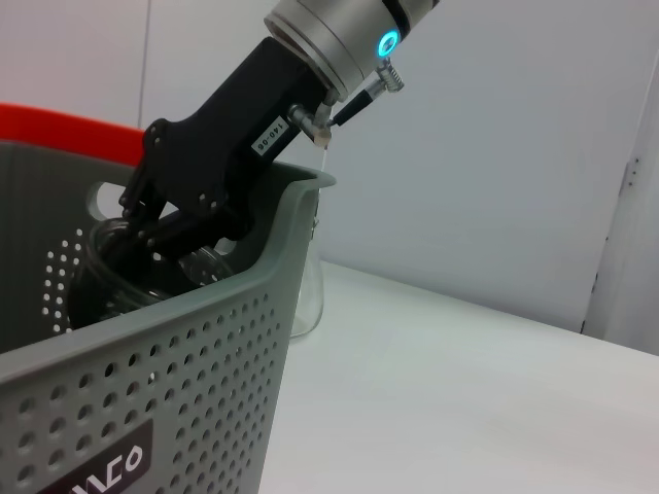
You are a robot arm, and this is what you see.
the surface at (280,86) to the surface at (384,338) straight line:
40 cm.
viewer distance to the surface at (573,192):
82 cm.
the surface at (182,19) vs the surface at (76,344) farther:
The surface at (182,19).
